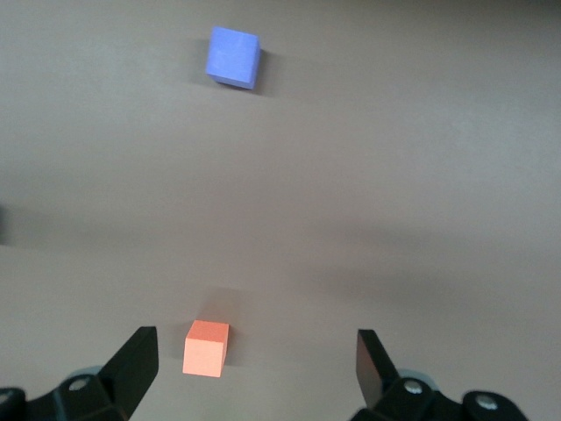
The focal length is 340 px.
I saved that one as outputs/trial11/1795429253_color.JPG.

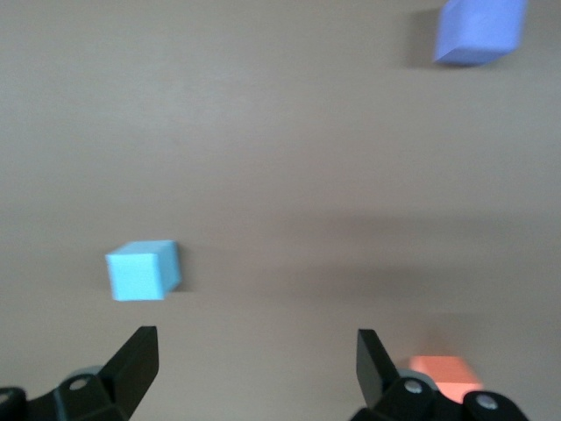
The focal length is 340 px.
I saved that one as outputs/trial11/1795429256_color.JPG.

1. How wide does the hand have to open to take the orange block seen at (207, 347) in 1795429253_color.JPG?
0.067 m.
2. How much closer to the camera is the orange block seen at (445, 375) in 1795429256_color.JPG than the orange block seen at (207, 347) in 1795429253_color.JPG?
0.096 m.
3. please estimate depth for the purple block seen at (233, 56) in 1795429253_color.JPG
0.443 m.
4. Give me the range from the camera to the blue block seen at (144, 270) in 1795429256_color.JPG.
0.401 m.
